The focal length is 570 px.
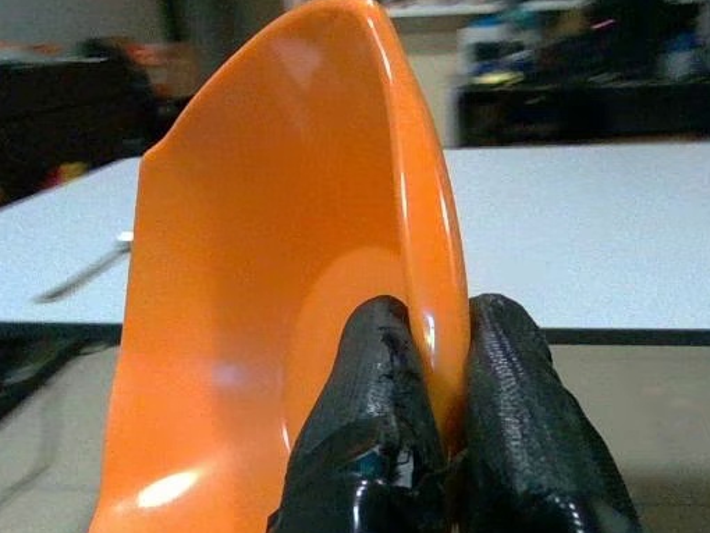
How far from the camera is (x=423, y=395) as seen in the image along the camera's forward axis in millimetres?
67

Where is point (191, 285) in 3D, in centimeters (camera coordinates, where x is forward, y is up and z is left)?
(21.1, -0.7, 6.0)

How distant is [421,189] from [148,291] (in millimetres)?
154

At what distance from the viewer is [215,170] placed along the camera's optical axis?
190mm

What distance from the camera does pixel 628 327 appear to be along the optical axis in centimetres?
41.2

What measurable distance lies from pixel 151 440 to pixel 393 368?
0.16 meters

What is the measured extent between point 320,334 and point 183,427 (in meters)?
0.07

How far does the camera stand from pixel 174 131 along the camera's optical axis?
0.618 feet

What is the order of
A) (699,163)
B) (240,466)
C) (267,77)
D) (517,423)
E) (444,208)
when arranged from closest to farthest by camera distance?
(517,423) < (444,208) < (267,77) < (240,466) < (699,163)

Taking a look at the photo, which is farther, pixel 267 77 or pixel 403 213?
pixel 267 77

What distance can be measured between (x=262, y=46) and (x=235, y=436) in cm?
13.2

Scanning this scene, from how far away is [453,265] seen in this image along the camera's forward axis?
79 mm

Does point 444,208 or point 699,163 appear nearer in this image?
point 444,208

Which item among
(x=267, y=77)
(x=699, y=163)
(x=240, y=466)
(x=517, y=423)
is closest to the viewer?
(x=517, y=423)

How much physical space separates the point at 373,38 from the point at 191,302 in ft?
0.45

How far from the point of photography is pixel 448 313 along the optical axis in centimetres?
7.6

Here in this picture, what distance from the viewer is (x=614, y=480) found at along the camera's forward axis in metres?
0.06

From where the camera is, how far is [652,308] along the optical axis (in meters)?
0.43

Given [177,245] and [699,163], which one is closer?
[177,245]

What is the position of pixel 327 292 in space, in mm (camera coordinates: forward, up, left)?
(181, -9, 9)

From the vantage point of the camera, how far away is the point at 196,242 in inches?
8.12

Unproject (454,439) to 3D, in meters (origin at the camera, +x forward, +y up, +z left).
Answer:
(0.072, -0.022, -0.013)
